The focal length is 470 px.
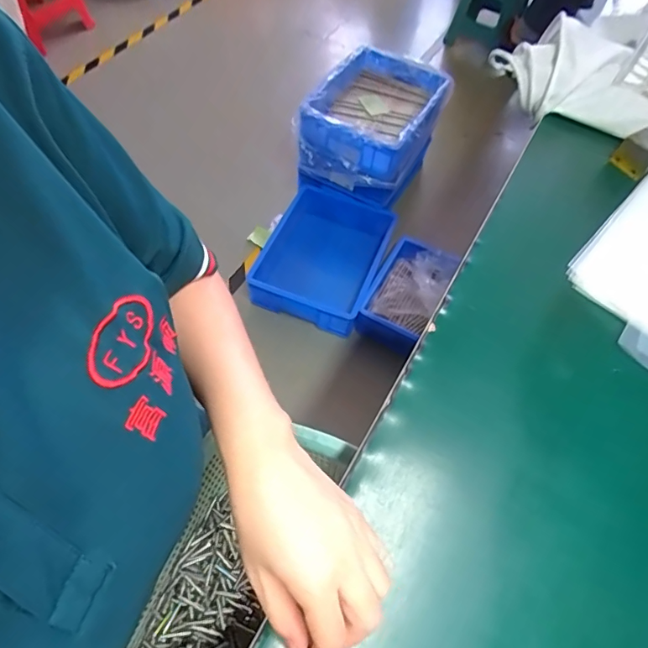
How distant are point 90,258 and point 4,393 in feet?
0.224

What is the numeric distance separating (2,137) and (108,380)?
4.28 inches

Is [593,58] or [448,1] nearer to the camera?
[593,58]

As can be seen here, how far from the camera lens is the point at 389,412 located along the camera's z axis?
38.5cm

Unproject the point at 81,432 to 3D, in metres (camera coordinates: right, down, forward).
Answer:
(-0.104, 0.047, 0.203)

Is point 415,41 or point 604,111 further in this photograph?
point 415,41

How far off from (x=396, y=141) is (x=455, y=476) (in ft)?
3.292

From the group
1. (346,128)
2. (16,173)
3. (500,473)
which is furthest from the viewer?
(346,128)

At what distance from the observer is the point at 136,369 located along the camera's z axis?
0.227 m

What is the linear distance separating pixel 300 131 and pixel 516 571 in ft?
3.726

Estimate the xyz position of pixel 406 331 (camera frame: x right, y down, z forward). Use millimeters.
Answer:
(203, 20, 1165)

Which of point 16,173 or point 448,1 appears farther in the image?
point 448,1

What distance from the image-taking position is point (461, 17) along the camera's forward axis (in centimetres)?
176.9

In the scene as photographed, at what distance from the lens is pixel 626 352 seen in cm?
42.5

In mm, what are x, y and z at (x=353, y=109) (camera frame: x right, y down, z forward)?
(81, -585, 1292)

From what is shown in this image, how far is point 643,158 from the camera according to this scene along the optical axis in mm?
541

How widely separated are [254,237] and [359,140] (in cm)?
39.9

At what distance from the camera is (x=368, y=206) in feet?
4.417

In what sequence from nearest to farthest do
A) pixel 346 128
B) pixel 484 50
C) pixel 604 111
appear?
1. pixel 604 111
2. pixel 346 128
3. pixel 484 50

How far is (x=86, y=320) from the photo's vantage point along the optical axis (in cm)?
21.2

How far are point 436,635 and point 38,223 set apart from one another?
0.332 m

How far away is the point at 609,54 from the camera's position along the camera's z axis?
23.15 inches

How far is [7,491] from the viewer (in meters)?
0.179
